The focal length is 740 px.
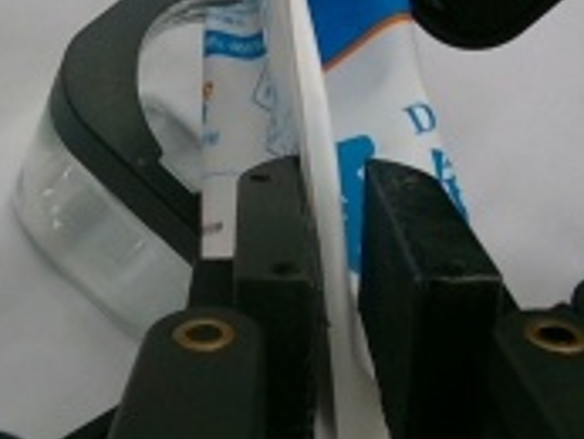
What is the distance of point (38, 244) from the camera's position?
0.705 feet

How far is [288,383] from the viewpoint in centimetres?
8.0

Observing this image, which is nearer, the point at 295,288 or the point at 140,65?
the point at 295,288

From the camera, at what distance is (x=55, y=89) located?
0.154 metres

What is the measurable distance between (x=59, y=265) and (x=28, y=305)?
1.4 cm

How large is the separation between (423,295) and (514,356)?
0.011 meters

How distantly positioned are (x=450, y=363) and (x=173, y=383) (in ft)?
0.102

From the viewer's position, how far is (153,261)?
17.3cm

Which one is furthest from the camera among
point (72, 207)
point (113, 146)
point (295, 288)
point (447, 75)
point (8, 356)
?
point (447, 75)

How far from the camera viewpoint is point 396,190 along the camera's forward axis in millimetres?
97

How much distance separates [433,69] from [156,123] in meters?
0.196

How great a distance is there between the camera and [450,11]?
0.189 metres

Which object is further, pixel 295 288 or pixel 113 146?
pixel 113 146

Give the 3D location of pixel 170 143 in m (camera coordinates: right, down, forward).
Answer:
(-0.026, -0.016, 0.156)

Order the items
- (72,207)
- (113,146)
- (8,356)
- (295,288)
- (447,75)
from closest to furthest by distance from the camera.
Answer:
(295,288)
(113,146)
(72,207)
(8,356)
(447,75)

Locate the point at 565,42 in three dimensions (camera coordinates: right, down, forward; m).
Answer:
(0.138, -0.090, 0.375)

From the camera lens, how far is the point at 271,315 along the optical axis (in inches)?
3.12

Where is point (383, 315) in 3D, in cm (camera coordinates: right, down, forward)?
(1.1, 1.2, 9.0)

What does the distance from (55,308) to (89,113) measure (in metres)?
0.084

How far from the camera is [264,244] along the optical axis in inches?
3.37

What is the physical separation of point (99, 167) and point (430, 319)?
9.8 cm

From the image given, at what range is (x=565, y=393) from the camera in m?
0.065
